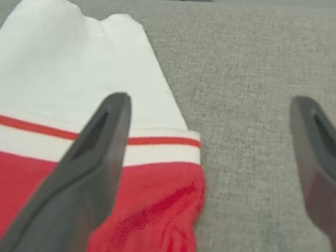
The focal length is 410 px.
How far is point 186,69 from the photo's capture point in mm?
214

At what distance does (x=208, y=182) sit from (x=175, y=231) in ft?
0.09

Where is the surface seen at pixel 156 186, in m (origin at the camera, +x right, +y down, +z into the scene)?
(-0.004, 0.021, 0.150)

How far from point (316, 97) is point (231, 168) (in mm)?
59

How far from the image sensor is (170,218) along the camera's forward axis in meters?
0.14

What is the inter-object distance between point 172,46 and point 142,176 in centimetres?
9.8

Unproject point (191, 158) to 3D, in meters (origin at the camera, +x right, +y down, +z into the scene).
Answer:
(0.009, 0.012, 0.156)

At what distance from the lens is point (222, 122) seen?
0.601 ft

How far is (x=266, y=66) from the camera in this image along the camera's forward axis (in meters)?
0.21

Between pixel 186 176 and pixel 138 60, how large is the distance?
0.08 metres

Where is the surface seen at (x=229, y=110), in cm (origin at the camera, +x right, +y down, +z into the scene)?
(2.9, -0.7, 18.8)

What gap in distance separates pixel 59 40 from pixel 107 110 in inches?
5.17

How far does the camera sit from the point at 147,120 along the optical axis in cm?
17.8

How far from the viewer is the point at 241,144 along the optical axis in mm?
173

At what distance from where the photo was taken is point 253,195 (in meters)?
0.16

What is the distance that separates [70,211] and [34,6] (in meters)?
0.17

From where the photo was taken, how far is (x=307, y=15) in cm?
25.5

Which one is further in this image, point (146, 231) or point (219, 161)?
point (219, 161)

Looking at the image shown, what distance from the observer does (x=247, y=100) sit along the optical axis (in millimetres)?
191
